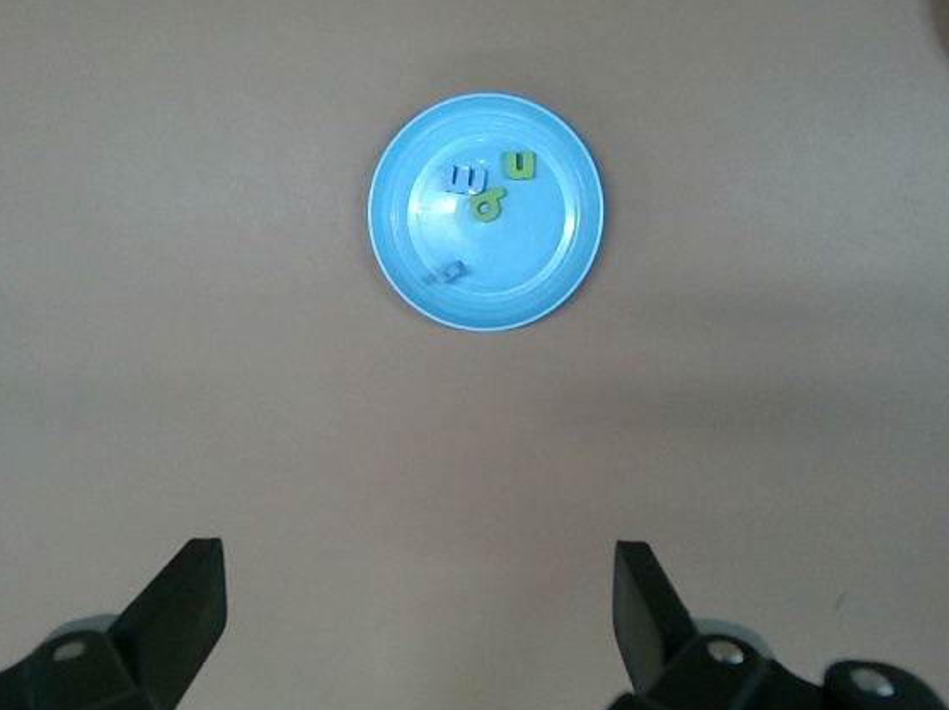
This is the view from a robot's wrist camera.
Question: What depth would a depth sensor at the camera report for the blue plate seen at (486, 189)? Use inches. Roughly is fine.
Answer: 23 in.

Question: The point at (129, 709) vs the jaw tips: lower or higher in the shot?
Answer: Lower.

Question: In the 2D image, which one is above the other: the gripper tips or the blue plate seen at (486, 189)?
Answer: The blue plate seen at (486, 189).

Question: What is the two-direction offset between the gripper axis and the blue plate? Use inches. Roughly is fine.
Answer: Right by 1 in, up by 6 in.

